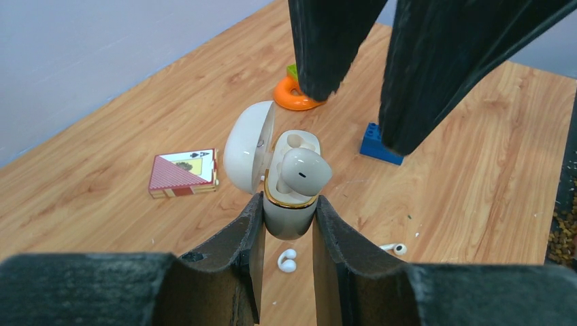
Between the surface at (345, 289) and the surface at (446, 235), the one lying at greater depth is the surface at (446, 235).
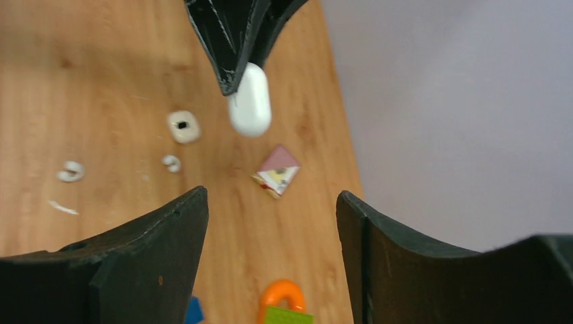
Between the surface at (191, 15) and the surface at (134, 129), the one lying at greater depth is the surface at (134, 129).
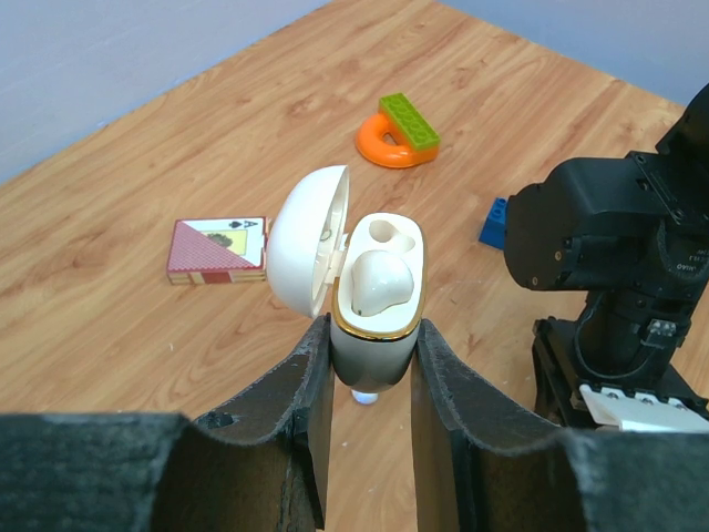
Between the surface at (643, 463) and the surface at (615, 212), the one lying at greater depth is the surface at (615, 212).
